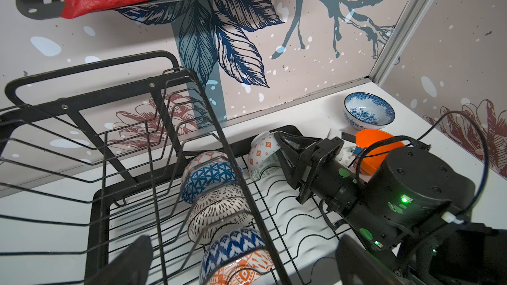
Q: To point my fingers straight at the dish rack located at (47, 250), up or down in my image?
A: down
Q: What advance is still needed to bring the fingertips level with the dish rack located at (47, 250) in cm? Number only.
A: 15
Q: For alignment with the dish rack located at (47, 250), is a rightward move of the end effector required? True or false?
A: False
